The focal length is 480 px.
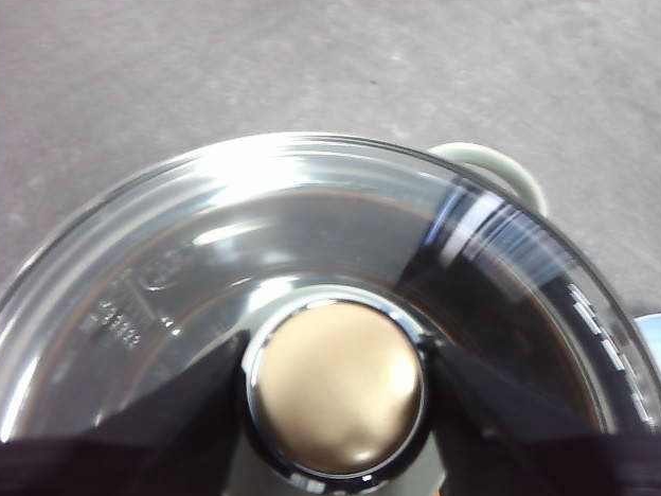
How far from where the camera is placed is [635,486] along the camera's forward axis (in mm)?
53

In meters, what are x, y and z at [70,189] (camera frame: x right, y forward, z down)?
(-0.189, 0.353, -0.043)

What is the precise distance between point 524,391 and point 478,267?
3.56 inches

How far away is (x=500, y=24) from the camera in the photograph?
47.0 cm

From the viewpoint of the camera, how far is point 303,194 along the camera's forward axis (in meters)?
0.187

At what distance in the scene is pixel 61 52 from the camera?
41.2cm

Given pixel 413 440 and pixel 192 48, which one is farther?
pixel 192 48

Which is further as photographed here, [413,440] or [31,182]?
[31,182]

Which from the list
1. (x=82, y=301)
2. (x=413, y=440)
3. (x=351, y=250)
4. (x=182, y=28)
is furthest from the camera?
(x=182, y=28)

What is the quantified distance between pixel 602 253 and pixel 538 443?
0.333 m

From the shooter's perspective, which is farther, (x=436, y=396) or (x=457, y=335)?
(x=457, y=335)

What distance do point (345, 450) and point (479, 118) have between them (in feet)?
1.221

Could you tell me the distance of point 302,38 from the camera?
0.443 meters

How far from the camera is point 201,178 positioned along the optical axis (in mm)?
180

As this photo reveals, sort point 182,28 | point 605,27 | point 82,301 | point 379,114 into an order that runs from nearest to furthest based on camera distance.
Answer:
point 82,301 → point 379,114 → point 182,28 → point 605,27

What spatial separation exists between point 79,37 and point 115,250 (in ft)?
1.121

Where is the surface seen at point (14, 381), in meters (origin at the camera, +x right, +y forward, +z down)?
(-0.102, 0.157, 0.043)

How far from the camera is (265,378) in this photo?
4.04 inches

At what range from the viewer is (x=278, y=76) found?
41.9 cm

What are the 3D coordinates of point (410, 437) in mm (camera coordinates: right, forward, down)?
(17, 100, 39)

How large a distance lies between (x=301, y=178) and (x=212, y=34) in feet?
1.033

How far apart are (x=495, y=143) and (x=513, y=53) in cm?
11.4

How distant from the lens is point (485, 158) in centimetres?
24.2
